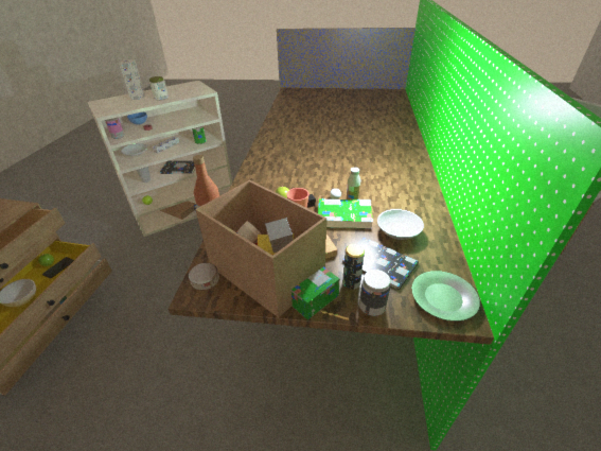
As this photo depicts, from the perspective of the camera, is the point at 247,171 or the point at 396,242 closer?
the point at 396,242

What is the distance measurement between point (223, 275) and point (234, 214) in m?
0.188

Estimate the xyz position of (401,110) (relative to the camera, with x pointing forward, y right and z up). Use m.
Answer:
(2.070, 0.597, 0.679)

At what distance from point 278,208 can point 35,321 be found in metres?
1.304

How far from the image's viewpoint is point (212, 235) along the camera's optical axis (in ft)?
3.105

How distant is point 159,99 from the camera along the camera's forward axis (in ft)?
6.607

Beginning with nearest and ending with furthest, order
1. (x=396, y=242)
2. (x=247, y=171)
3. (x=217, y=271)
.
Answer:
(x=217, y=271) → (x=396, y=242) → (x=247, y=171)

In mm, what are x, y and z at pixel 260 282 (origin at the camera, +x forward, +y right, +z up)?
(889, -105, -149)

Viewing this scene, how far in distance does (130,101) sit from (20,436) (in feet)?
5.644

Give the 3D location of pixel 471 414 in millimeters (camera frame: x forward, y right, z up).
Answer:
(1402, 698, -773)

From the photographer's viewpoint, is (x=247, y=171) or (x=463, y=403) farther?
(x=247, y=171)

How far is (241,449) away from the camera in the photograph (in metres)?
1.311

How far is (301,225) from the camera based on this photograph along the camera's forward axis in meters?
0.977

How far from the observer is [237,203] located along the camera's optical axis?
41.26 inches

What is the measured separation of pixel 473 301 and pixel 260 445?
0.982 m

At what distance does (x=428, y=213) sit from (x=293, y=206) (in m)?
0.579

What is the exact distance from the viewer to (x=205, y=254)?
3.678 ft

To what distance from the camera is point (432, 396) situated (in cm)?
131.8

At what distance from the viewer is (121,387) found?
1.509 metres

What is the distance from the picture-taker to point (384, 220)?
1210mm

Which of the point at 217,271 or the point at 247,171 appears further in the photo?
the point at 247,171

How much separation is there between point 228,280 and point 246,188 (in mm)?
284

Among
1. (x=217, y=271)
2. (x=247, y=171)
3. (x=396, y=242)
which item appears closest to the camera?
(x=217, y=271)
